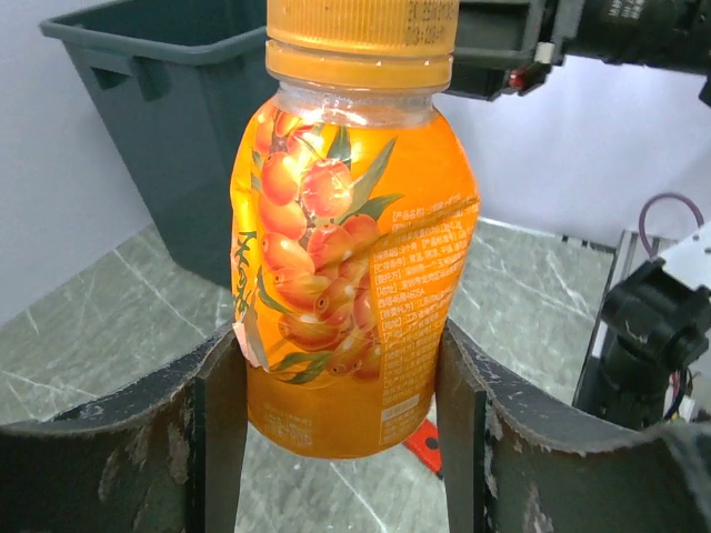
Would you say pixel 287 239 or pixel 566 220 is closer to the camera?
pixel 287 239

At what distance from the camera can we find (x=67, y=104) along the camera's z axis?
0.661 metres

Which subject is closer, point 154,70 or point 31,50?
point 154,70

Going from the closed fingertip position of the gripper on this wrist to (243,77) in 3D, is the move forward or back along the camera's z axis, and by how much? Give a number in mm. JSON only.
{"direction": "forward", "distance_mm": 292}

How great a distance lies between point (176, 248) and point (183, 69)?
32.3 cm

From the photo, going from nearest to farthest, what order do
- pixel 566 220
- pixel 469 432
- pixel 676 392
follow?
pixel 469 432, pixel 676 392, pixel 566 220

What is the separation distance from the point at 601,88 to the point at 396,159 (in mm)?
645

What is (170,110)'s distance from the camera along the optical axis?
1.574ft

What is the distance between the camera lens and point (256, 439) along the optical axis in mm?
504

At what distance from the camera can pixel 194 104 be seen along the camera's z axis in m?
0.452

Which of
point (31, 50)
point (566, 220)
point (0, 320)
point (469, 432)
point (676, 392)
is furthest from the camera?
point (566, 220)

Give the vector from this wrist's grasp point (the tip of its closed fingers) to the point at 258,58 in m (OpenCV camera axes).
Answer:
(-0.087, -0.209, 0.292)

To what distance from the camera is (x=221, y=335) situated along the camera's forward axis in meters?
0.122

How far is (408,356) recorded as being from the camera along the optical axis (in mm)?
116

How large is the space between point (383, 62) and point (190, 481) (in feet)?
0.271

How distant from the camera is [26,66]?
60.7cm

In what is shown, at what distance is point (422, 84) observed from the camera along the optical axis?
93 mm

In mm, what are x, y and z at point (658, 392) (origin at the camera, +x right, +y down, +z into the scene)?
(300, 125, 462)

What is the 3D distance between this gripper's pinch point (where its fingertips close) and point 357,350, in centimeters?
4.1

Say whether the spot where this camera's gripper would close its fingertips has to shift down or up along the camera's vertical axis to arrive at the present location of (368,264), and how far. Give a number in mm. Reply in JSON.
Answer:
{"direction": "up", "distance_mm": 19}

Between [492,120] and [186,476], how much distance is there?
73.0 cm

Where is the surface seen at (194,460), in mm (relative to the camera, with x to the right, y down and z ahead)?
(-29, 35, 87)

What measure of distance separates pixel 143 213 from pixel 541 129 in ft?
2.122

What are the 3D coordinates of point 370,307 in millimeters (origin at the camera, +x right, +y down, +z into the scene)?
(3, 9, 105)

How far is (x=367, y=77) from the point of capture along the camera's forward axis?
88 millimetres

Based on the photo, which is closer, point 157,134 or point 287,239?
point 287,239
